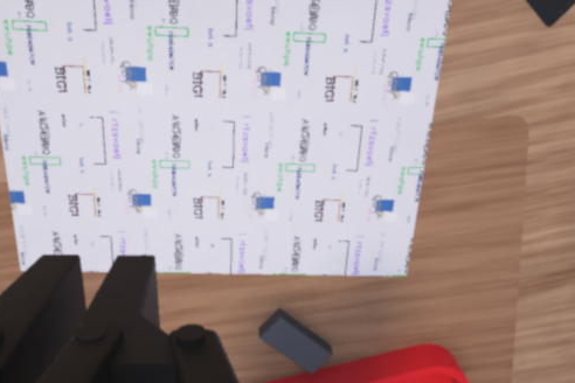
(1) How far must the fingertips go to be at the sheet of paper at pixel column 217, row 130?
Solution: 265 millimeters
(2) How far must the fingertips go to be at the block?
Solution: 324 millimeters
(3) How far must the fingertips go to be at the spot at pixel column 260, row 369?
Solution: 354 millimeters
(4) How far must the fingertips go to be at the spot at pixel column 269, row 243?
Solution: 292 millimeters
